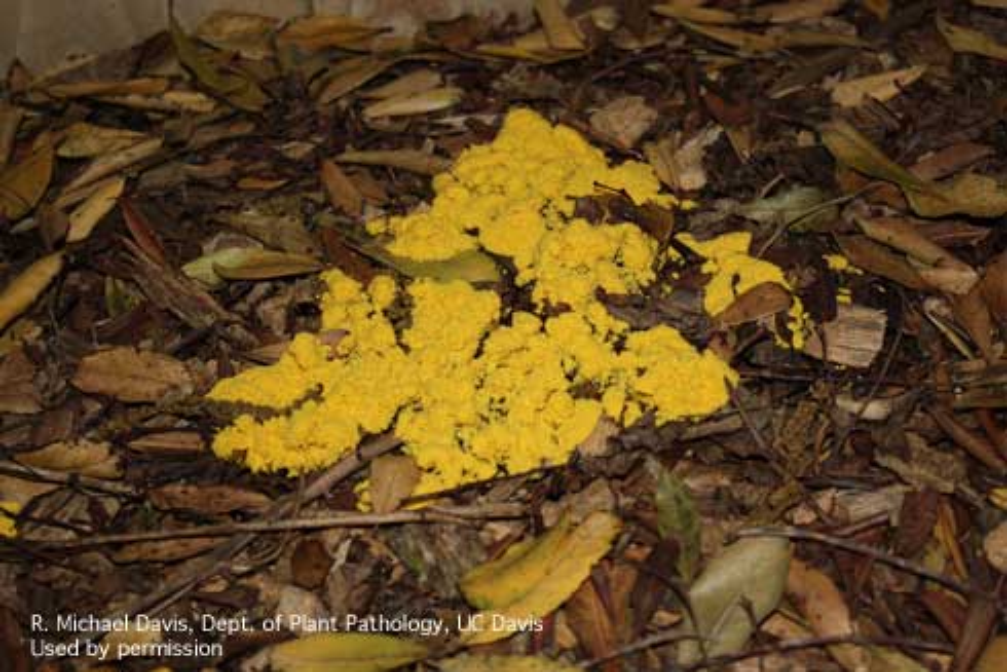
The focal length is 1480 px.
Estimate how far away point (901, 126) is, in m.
0.788
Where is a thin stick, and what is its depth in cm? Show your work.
Pixel: (303, 525)
Edge pixels: (23, 541), (525, 508)
Size in pixels = √((525 - 23)² + (541 - 508)²) = 503 px
True size ≈ 22.2 cm
Distance from the camera = focal length × true size / size in pixels = 1480 × 22.2 / 503 = 65.3 cm
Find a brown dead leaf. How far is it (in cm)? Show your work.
Pixel: (132, 375)
Edge pixels: (77, 370), (192, 379)
Size in pixels = √((192 - 77)² + (379 - 370)²) = 115 px
True size ≈ 5.5 cm
Distance from the camera = focal length × true size / size in pixels = 1480 × 5.5 / 115 = 70.8 cm
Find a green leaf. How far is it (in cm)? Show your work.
Pixel: (436, 270)
Edge pixels: (348, 241), (498, 274)
Size in pixels = √((498 - 348)² + (274 - 241)²) = 154 px
True size ≈ 7.4 cm
Distance from the camera = focal length × true size / size in pixels = 1480 × 7.4 / 154 = 71.1 cm
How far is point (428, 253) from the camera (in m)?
0.727
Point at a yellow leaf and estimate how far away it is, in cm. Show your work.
Pixel: (537, 576)
Edge pixels: (463, 638), (617, 518)
Size in pixels = √((617 - 463)² + (638 - 518)²) = 195 px
True size ≈ 8.3 cm
Distance from the camera = focal length × true size / size in pixels = 1480 × 8.3 / 195 = 63.0 cm
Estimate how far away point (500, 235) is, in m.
0.725
